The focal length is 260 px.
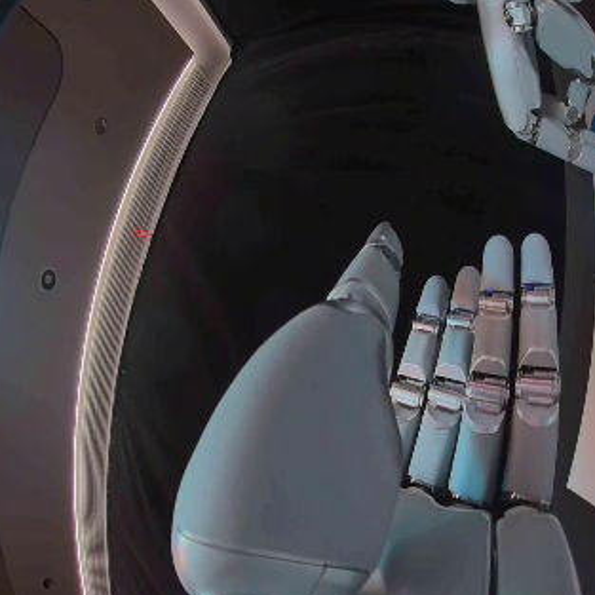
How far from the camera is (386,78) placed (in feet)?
2.42

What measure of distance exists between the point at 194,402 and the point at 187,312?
26.9 centimetres

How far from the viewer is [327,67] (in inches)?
36.23

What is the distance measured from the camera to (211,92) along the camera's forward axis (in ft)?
4.69

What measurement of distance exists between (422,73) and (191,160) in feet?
3.74

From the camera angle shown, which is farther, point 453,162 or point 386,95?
point 386,95

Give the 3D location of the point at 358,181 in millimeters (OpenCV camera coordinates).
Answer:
(159, -259, 679)

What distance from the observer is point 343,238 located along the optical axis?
657 millimetres

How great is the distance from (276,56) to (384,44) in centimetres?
63.1

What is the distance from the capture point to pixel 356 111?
0.76 metres

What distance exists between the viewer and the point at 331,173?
737 millimetres

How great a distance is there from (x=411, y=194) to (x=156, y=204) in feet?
4.15

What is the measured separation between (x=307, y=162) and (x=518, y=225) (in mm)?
625

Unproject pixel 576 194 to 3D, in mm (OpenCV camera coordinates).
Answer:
(338, -121, 189)

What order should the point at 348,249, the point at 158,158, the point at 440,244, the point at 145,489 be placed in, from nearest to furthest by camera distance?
1. the point at 440,244
2. the point at 348,249
3. the point at 145,489
4. the point at 158,158

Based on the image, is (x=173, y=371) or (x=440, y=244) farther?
(x=173, y=371)

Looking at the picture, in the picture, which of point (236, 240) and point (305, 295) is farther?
point (236, 240)

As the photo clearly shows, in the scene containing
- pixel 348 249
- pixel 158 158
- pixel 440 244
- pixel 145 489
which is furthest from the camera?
pixel 158 158

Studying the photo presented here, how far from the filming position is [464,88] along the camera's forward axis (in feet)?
1.90

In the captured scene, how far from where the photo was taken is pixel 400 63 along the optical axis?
2.404ft

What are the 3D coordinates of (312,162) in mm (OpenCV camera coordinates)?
(38, -344, 792)

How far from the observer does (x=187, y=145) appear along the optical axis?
4.482 ft

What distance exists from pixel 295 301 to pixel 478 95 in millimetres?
719
